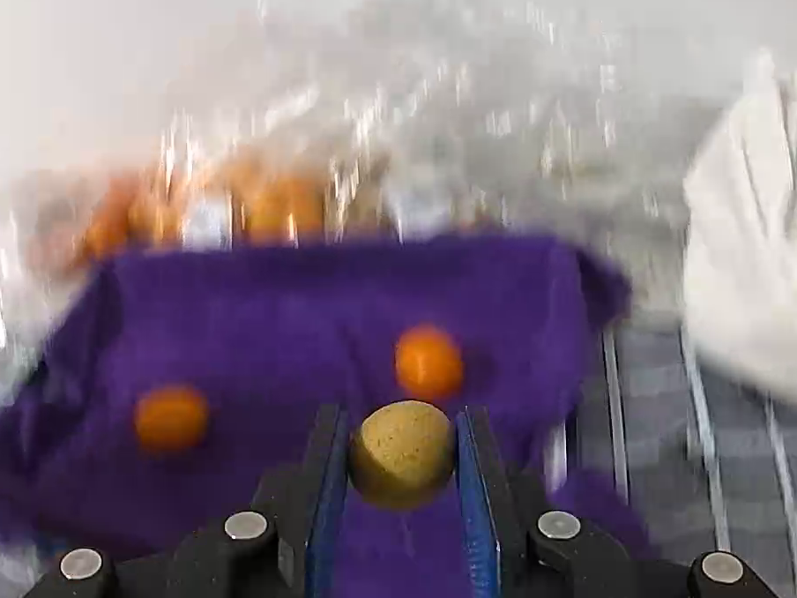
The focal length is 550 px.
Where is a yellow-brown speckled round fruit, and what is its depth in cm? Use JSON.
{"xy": [400, 454], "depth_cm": 10.6}
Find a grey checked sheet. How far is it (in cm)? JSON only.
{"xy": [788, 523], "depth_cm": 17.7}
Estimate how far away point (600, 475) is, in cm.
18.9
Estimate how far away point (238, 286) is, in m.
0.357
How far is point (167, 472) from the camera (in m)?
0.261
